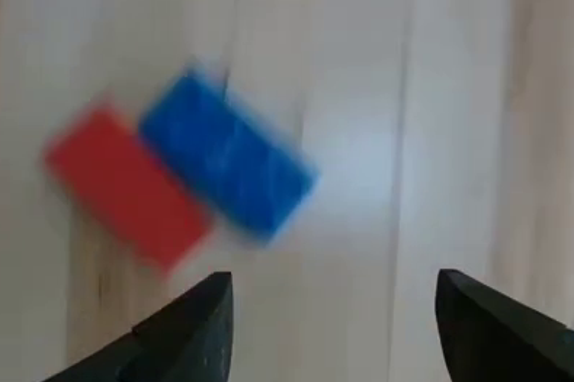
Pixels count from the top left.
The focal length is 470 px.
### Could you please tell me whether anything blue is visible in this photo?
Yes, there is.

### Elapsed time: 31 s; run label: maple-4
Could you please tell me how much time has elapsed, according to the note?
The elapsed time is 31 seconds.

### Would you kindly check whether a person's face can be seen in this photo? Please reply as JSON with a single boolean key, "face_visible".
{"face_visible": false}

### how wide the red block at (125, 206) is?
3.1 cm

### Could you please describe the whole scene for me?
A red rectangular object and a blue rectangular object lie side by side at an angle on a pale, wood-look surface. Two black gripper fingers reach in from the bottom of the view, and the picture is rather blurry.

